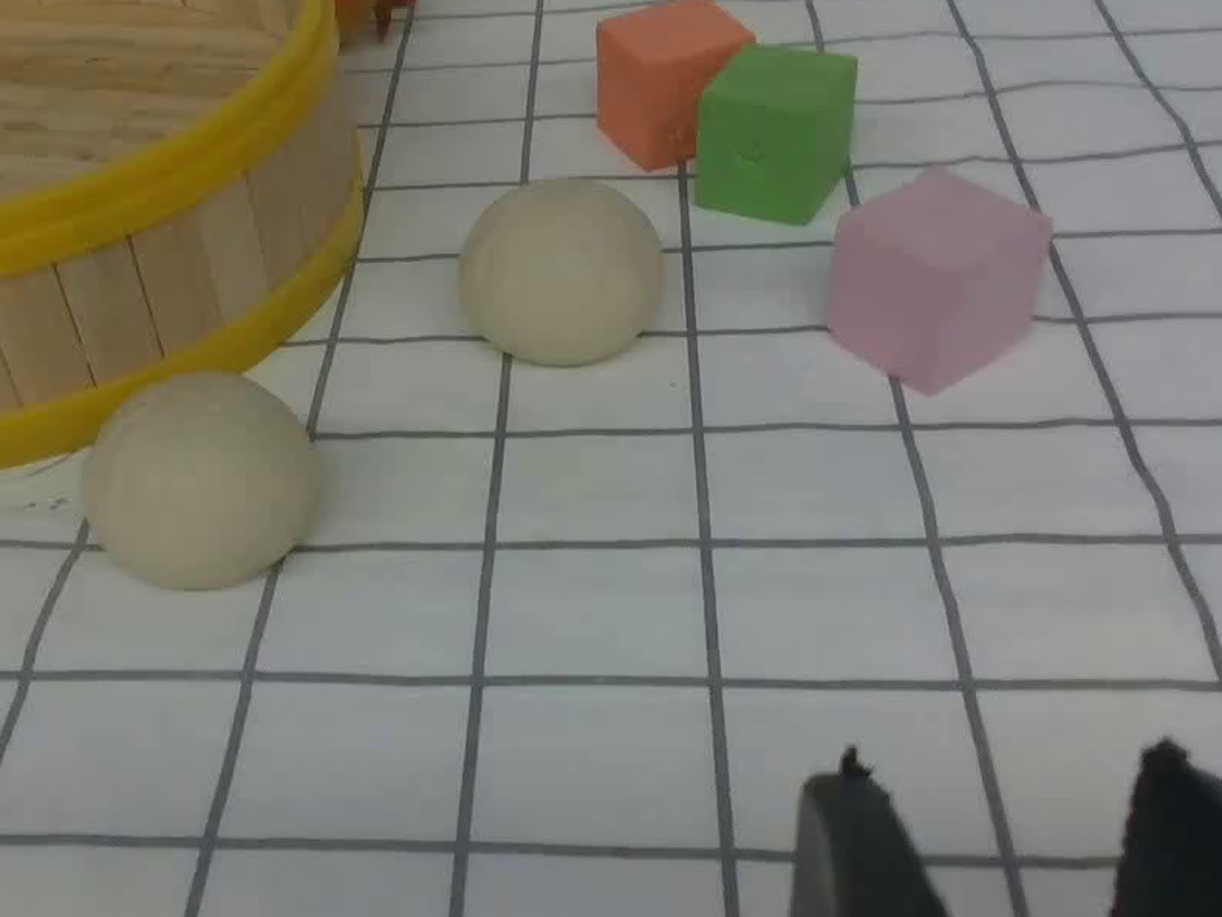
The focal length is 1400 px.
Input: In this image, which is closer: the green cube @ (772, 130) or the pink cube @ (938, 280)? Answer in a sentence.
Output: The nearer to the camera, of the green cube @ (772, 130) and the pink cube @ (938, 280), is the pink cube.
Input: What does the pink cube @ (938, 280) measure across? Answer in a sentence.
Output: The pink cube @ (938, 280) is roughly 5.1 cm across.
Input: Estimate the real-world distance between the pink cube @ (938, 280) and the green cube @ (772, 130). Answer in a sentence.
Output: The straight-line distance between the pink cube @ (938, 280) and the green cube @ (772, 130) is 8.4 cm.
